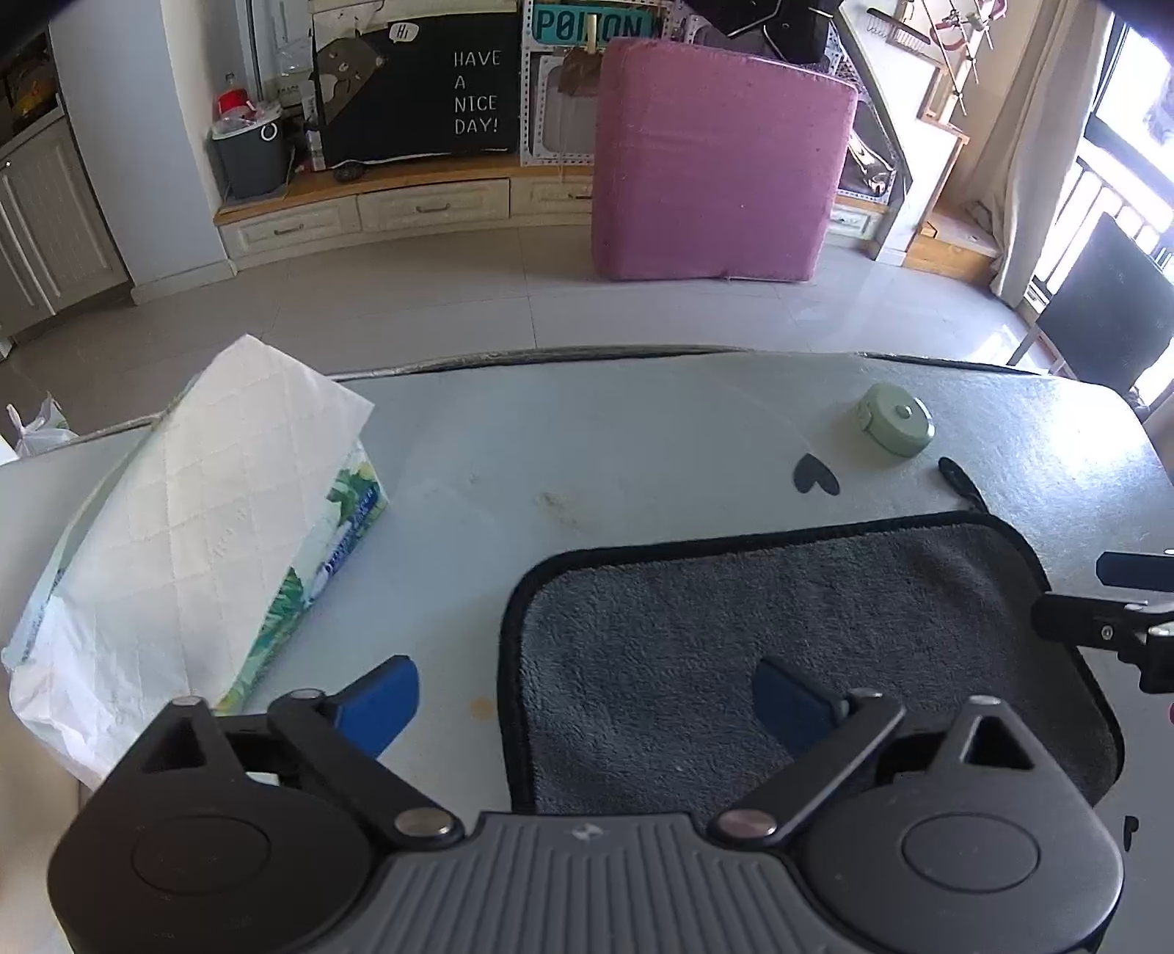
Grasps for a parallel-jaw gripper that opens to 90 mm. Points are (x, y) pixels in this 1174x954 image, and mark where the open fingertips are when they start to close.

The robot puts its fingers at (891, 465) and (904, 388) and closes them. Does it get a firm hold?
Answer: Yes

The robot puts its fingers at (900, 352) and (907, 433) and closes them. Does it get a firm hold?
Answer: No

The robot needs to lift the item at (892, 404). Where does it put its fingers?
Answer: [[851, 385], [937, 459]]

